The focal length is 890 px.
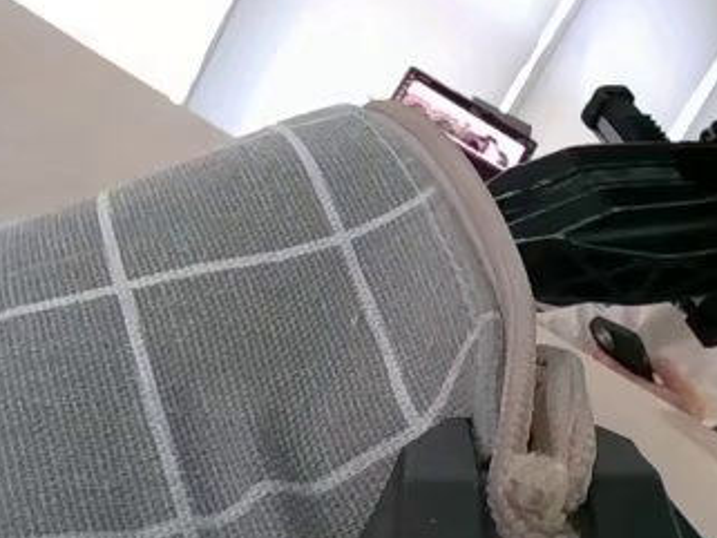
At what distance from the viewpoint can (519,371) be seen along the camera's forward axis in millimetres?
91

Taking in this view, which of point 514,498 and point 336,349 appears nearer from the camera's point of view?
point 514,498

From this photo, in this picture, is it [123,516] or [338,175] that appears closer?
[123,516]

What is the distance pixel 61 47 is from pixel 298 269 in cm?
64.9

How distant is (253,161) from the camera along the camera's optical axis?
0.485 feet

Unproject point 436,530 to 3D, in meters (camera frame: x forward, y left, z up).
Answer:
(0.070, -0.006, -0.021)

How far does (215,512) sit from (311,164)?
0.063 meters

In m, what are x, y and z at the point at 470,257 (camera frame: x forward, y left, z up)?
(0.118, -0.015, 0.001)

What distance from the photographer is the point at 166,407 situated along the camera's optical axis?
0.113m

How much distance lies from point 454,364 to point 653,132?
130 millimetres

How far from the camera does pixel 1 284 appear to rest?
0.459ft

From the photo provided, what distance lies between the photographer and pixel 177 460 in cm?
10.7

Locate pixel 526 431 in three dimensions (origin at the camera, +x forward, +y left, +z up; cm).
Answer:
(8.2, -1.6, -1.5)

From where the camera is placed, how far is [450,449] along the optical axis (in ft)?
0.271

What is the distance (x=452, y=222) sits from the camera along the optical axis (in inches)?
4.89

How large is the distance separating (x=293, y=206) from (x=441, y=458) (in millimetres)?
66

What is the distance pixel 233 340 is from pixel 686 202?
0.106m

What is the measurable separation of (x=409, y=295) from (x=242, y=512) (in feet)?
0.119

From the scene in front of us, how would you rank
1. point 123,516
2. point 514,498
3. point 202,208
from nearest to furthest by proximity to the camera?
point 514,498, point 123,516, point 202,208

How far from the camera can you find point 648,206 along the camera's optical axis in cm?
17.9

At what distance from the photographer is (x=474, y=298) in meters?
0.113

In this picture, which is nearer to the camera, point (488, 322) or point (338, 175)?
point (488, 322)

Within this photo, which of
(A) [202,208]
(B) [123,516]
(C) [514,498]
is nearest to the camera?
(C) [514,498]
